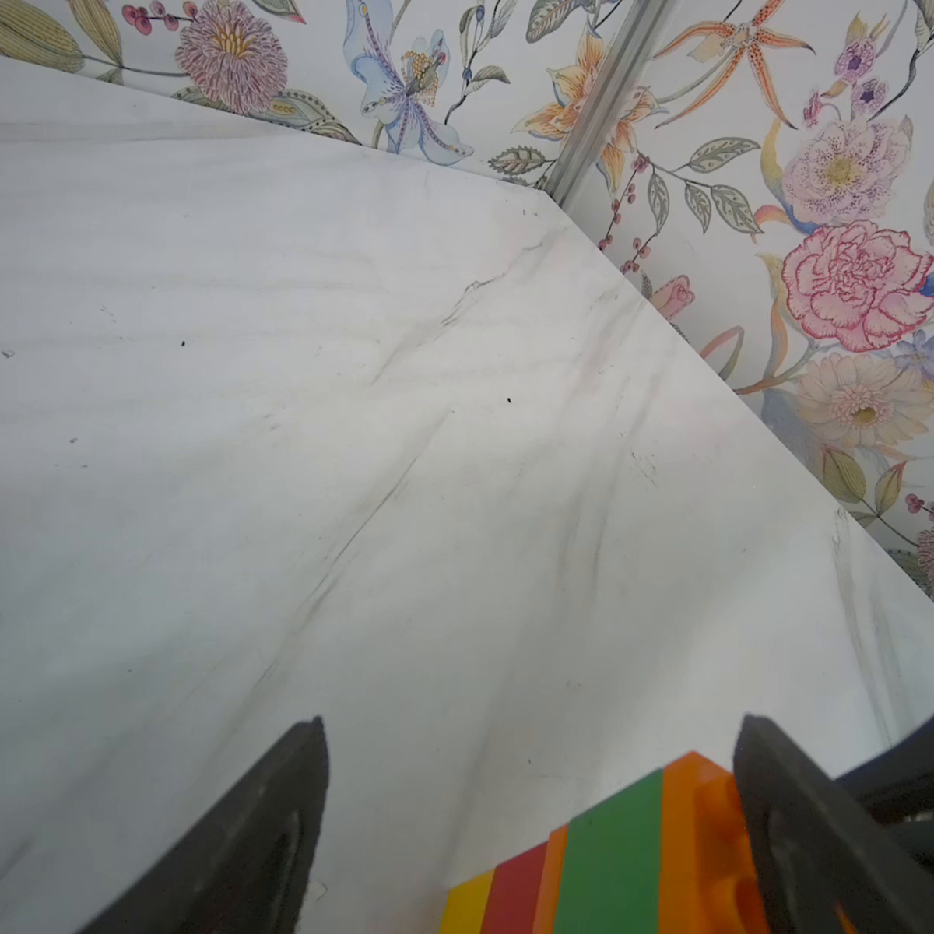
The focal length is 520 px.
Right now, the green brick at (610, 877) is 34 mm from the gripper tips.
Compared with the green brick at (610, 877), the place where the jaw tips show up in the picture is higher.
